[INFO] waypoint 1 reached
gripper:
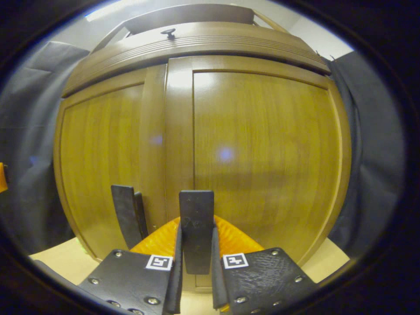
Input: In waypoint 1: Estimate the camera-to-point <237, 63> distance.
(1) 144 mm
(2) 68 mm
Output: 1
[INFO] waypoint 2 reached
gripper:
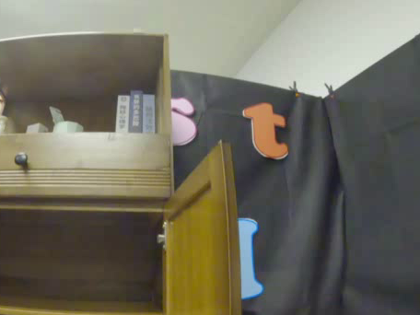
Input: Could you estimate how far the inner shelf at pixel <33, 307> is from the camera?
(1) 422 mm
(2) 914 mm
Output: 1
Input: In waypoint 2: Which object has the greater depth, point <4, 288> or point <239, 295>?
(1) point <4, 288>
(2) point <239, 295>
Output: 1
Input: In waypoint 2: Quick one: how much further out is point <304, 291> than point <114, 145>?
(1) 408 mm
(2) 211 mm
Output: 1
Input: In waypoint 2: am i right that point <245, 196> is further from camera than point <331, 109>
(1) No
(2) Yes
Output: 1
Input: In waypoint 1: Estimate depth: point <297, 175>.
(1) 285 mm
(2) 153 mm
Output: 2
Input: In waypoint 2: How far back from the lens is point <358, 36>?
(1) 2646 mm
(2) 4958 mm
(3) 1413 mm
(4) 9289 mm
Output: 3
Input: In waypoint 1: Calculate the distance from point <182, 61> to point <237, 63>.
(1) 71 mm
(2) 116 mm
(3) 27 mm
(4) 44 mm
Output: 1
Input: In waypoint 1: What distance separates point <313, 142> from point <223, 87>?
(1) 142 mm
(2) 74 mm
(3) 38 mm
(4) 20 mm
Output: 1
